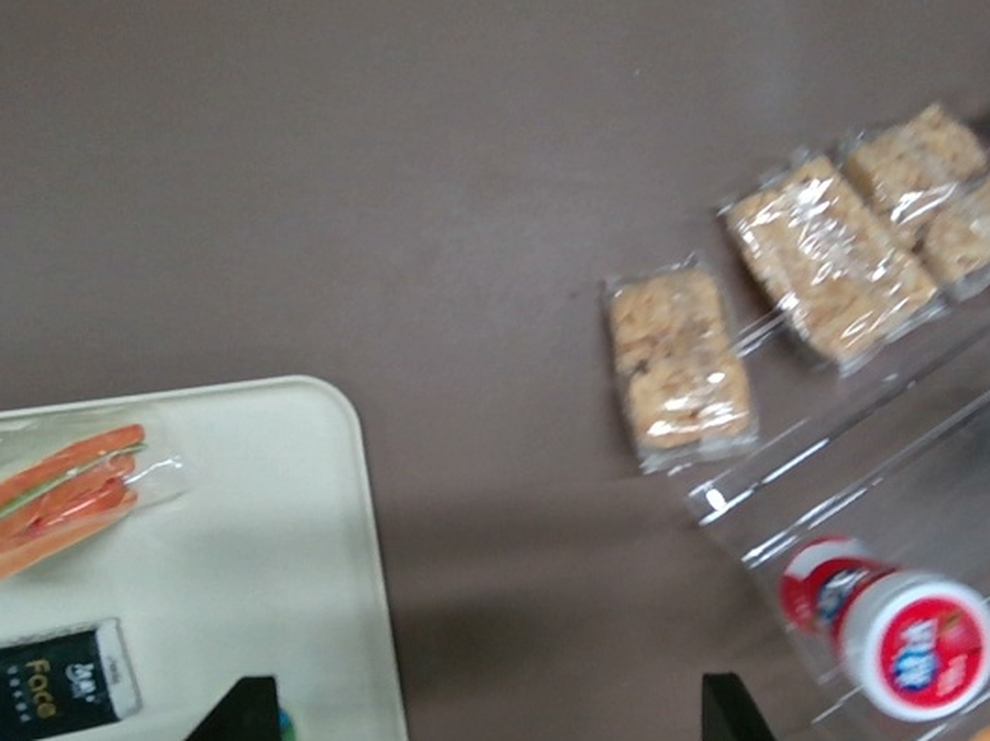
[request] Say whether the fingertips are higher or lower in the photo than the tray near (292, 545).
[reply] The fingertips are lower in the photo.
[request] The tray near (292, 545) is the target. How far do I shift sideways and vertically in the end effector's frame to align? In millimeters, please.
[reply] It's 136 millimeters to the left and 44 millimeters down.
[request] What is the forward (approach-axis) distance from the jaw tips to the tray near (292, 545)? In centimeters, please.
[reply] The tray near (292, 545) is 25.4 centimeters ahead.
